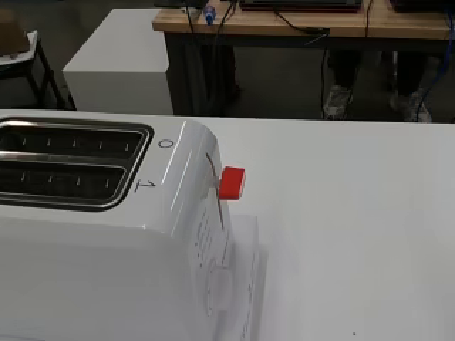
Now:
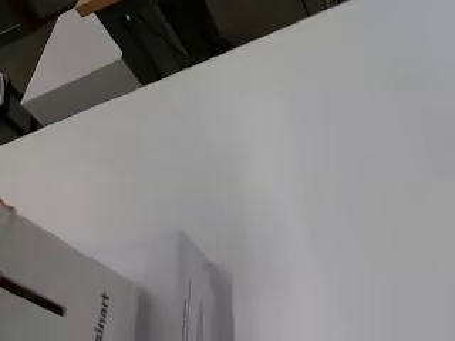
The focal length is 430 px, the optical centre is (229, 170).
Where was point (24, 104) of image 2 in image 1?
[65, 73]
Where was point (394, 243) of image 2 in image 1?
[363, 266]
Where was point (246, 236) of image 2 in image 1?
[280, 236]
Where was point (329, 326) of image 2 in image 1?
[318, 294]
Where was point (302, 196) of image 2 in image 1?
[318, 226]
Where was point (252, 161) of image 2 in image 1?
[291, 196]
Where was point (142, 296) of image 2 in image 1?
[233, 241]
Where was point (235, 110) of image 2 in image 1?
[286, 161]
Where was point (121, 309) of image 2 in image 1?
[229, 241]
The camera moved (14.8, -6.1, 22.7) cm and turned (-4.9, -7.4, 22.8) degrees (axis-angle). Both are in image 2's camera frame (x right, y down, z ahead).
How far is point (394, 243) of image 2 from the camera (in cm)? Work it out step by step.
Match in image 1: (363, 266)
Lens distortion: small
Corrected for the turn = (363, 266) rotated by (4.9, 7.4, -22.8) degrees = (445, 160)
Parallax in y = 160 - 243 = -83 px
Pixels from centre = 160 - 170 = -10 px
Depth = (focal length * move down - pixels from centre * move ahead) / parallax = (430 * (-6.1) - (-10) * 22.7) / (-83) = (-2623 - (-227)) / (-83) = -2396 / (-83) = 28.9 cm
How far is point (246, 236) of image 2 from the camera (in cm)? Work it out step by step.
Match in image 1: (280, 236)
Lens distortion: small
Corrected for the turn = (280, 236) rotated by (4.9, 7.4, -22.8) degrees = (351, 165)
Parallax in x = 351 - 246 = 105 px
Pixels from centre = 351 - 229 = 122 px
Depth = (focal length * move right - pixels from centre * move ahead) / parallax = (430 * 14.8 - 122 * 22.7) / 105 = (6364 - 2769.4) / 105 = 3594.6 / 105 = 34.2 cm
